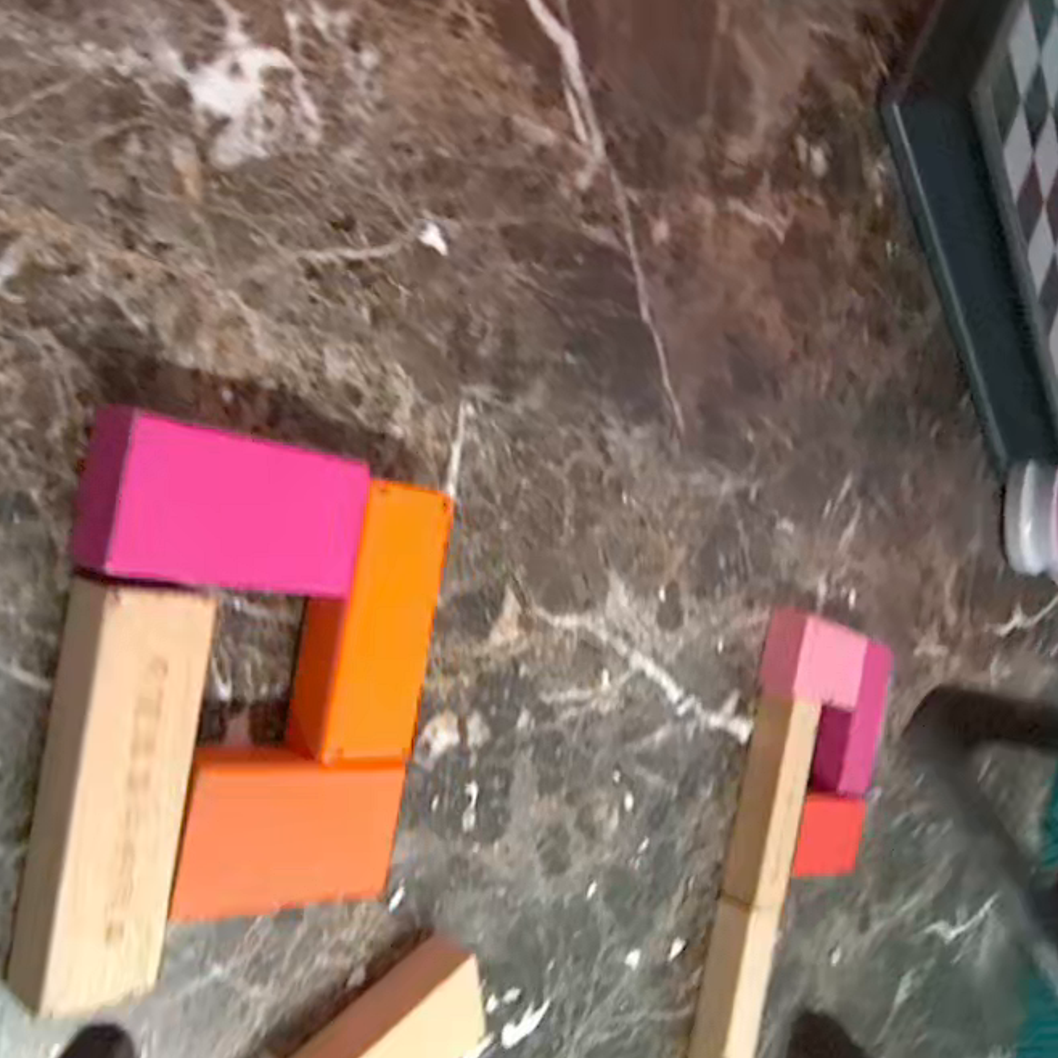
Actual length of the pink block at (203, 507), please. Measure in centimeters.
It's 6.1 cm long.
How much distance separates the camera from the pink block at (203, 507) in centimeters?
21.1 cm.
